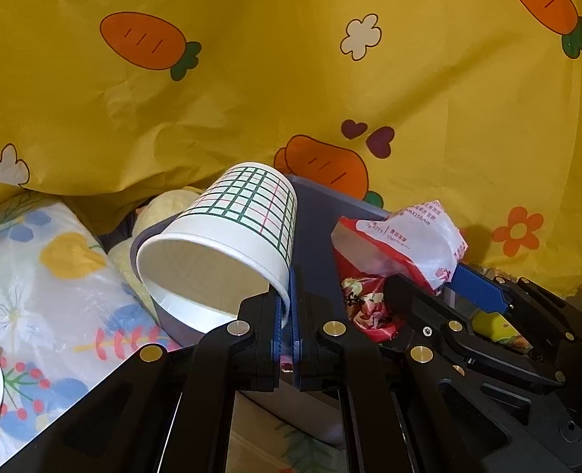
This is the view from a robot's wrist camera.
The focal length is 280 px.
Please report the distance between the lens and pixel (x=404, y=48). In cm, please. Answer in JSON.
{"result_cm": 26.5}
Pixel (x=388, y=256) or pixel (x=525, y=219): which one is nearer the camera? Answer in JSON.
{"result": "pixel (x=388, y=256)"}
50 centimeters: is pixel (x=521, y=153) farther than that from the camera? Answer in JSON.
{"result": false}
What's the distance from my viewpoint to pixel (x=416, y=141) (cm)? Answer in JSON.
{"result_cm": 33.9}
What's the straight distance from pixel (x=176, y=43) over to pixel (x=525, y=219) (cm)? Answer in JSON.
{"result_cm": 56.1}
